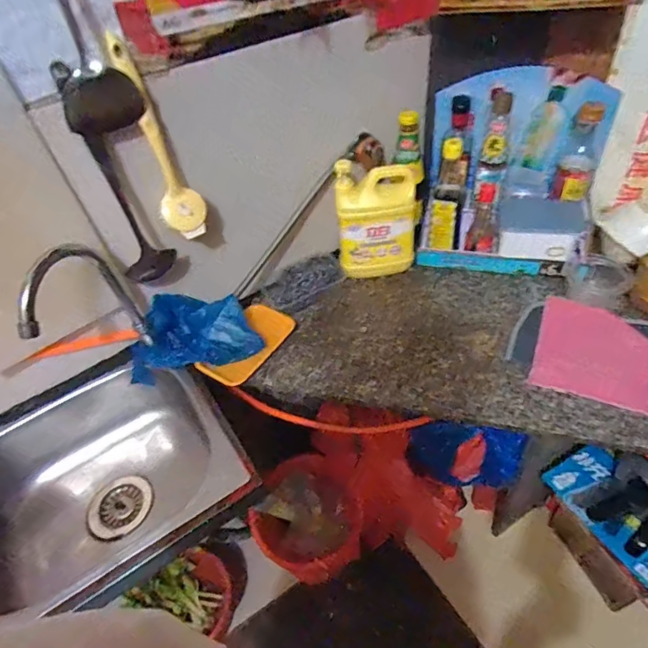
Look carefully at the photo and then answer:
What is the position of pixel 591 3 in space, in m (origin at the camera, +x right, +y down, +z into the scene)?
(0.372, -0.447, 0.650)

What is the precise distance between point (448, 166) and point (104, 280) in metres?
0.61

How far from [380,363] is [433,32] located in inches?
22.65

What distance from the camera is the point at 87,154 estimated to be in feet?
1.98

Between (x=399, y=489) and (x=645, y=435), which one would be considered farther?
(x=399, y=489)

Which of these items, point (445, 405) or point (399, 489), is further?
point (399, 489)

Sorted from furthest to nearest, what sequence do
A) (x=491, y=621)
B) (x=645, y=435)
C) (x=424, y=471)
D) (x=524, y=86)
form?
(x=491, y=621) → (x=424, y=471) → (x=524, y=86) → (x=645, y=435)

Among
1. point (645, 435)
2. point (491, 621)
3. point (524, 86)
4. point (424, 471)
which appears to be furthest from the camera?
point (491, 621)

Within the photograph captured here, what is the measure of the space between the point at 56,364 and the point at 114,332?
0.11 metres

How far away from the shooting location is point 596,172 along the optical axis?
0.89 m

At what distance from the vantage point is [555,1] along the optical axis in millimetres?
656

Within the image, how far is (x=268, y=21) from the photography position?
0.65m

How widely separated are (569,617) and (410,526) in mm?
505

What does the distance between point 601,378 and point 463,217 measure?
0.39m

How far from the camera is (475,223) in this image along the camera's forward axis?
3.038ft

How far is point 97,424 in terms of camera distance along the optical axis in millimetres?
856

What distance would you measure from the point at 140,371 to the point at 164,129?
425 mm

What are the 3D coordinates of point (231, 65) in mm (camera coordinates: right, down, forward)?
(-129, -361, 650)

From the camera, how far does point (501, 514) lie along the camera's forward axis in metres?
1.29

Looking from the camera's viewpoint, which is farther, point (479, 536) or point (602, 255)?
point (479, 536)

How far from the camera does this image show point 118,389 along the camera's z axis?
0.85 meters

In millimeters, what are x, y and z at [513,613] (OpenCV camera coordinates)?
(499, 764, 1231)

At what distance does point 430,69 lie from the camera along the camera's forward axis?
0.84 m
